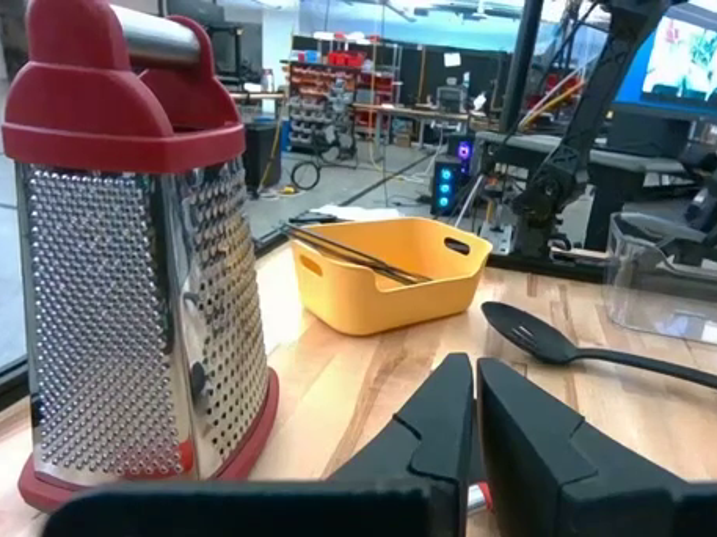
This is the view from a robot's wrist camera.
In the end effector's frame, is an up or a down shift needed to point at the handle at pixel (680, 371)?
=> Down.
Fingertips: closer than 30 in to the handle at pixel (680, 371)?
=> Yes.
